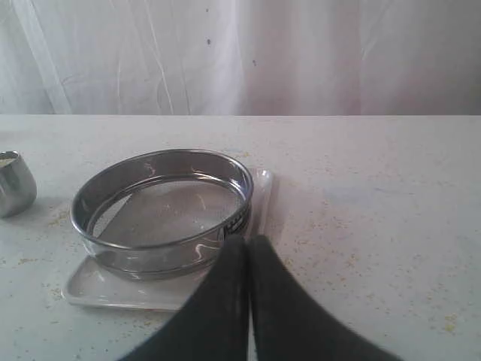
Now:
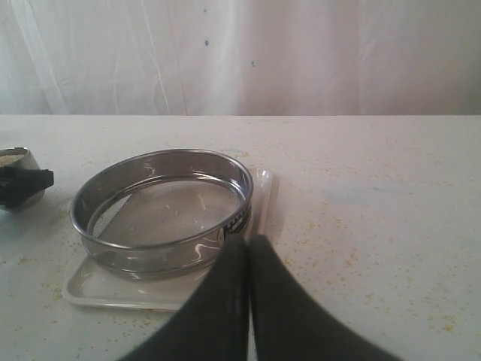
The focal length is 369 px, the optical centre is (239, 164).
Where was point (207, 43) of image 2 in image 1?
[209, 42]
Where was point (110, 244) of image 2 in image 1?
[110, 244]
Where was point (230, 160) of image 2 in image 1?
[230, 160]
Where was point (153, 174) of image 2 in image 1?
[153, 174]
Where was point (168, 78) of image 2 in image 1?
[169, 78]
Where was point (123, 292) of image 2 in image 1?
[123, 292]
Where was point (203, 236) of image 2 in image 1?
[203, 236]
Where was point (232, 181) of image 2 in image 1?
[232, 181]
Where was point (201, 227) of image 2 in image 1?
[201, 227]
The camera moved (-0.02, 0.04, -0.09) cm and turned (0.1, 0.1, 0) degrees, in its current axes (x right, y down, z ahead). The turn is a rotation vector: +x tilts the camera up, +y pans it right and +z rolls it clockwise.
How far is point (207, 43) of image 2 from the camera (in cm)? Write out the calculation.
Same point in image 1: (209, 42)
Lens distortion: small
Without the rotation = (209, 42) rotated by (-0.1, -0.1, 0) degrees = (208, 43)
Parallax in x = 208 − 207 = 1 px, too small to triangulate
Estimated depth ≈ 80.0 cm
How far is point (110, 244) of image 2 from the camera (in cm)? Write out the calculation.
Same point in image 1: (110, 244)
Lens distortion: small
Without the rotation = (110, 244) rotated by (-0.1, -0.1, 0) degrees = (109, 245)
Parallax in x = 109 − 110 = -1 px, too small to triangulate
Estimated depth ≈ 35.3 cm
